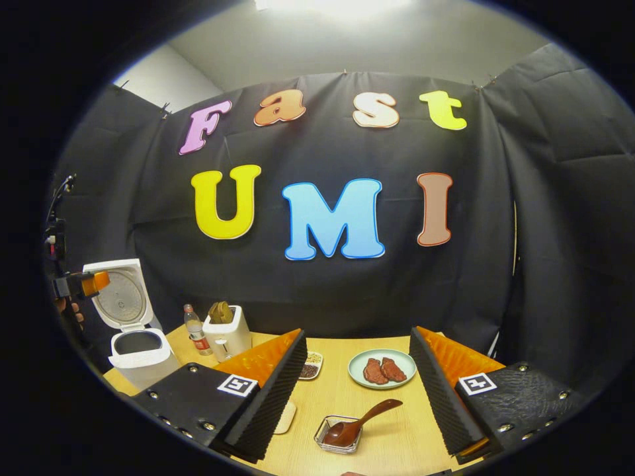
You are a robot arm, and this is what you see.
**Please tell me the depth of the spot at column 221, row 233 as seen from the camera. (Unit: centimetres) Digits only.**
78.9

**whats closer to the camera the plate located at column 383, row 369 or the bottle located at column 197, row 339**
plate

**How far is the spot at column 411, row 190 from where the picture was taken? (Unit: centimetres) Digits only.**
68.7

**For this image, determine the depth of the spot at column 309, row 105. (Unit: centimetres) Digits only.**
74.1

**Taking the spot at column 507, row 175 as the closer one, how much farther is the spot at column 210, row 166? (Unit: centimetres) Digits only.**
23.8

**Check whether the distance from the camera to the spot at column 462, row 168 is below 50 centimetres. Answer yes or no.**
no

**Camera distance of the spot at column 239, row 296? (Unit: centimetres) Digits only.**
78.9

